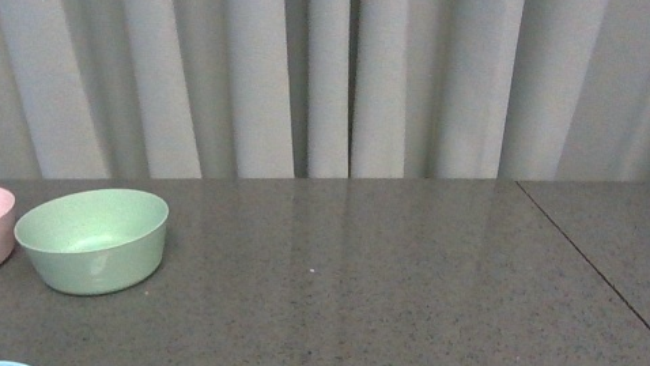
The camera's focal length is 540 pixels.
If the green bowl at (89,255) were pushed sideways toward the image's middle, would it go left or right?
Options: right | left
right
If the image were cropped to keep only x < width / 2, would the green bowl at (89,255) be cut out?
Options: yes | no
no
